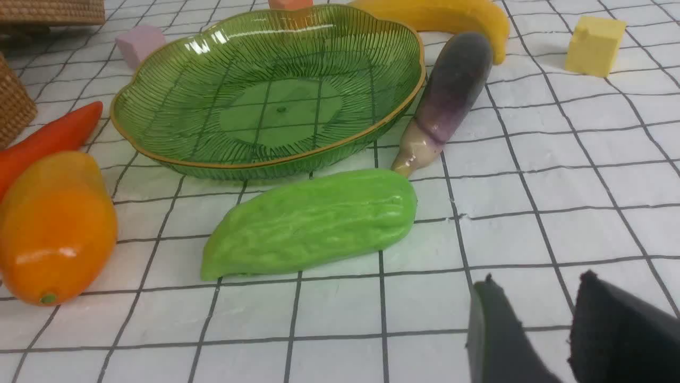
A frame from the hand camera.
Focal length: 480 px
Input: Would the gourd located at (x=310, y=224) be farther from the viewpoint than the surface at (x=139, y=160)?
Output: nope
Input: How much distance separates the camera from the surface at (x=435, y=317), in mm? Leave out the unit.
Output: 249
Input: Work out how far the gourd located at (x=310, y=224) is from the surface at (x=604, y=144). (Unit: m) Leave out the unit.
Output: 0.219
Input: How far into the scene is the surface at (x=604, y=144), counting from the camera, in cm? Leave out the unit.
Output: 33.6
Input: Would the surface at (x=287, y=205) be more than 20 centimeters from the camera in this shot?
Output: yep
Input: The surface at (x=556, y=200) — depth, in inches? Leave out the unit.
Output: 11.9
